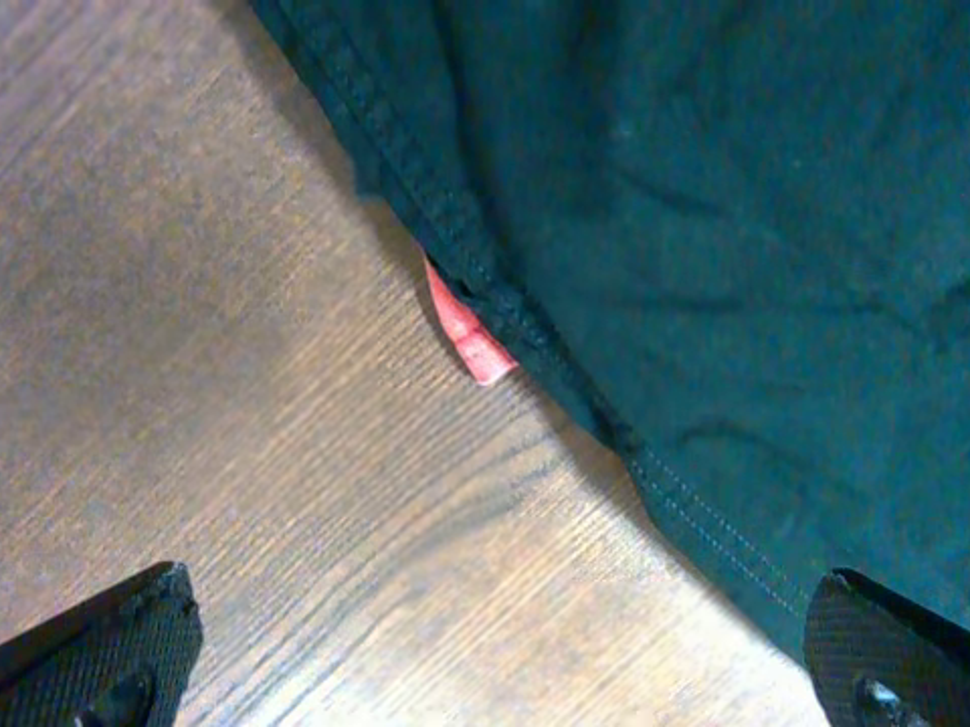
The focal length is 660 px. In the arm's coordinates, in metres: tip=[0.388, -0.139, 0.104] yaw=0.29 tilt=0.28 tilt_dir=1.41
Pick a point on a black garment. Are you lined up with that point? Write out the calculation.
Black garment: pixel (779, 211)
Going straight down, the gripper lands at: (458, 408)
Offset right in the picture ≈ 0.099 m
Offset up in the picture ≈ 0.061 m
Picture right, in the arm's axes = (cos(yaw), sin(yaw)) = (cos(0.29), sin(0.29)) = (0.958, 0.286)
Picture up, in the arm's axes = (-sin(yaw), cos(yaw)) = (-0.286, 0.958)
Move = offset right * picture right + offset up * picture up = 0.099 * (0.958, 0.286) + 0.061 * (-0.286, 0.958) = (0.077, 0.087) m
Goal = tip + move = (0.388, -0.139) + (0.077, 0.087) = (0.465, -0.052) m
Length of the move = sqrt(0.077^2 + 0.087^2) = 0.116 m
Lined up (within 0.02 m)? 0.116 >= 0.02, so no
